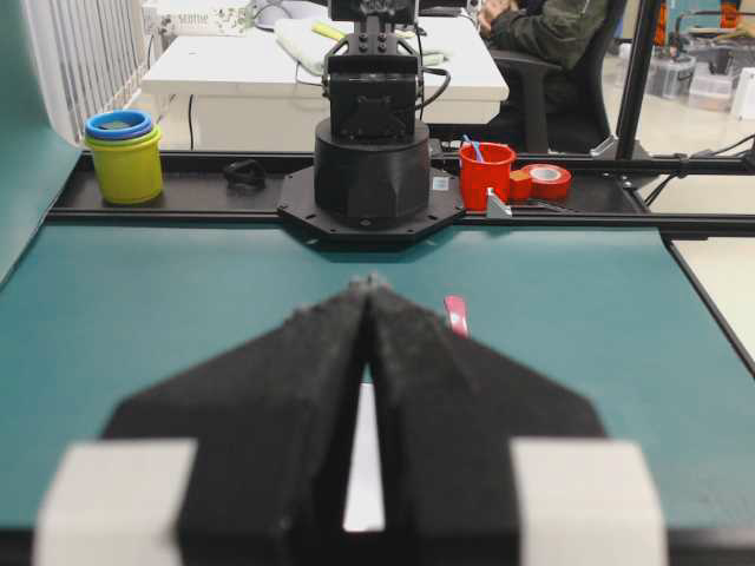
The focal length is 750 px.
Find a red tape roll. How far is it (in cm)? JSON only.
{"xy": [545, 182], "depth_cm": 82.4}
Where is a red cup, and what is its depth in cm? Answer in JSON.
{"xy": [484, 175], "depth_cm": 79.4}
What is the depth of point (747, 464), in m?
0.52
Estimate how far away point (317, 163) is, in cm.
73.3
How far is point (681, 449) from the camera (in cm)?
52.6
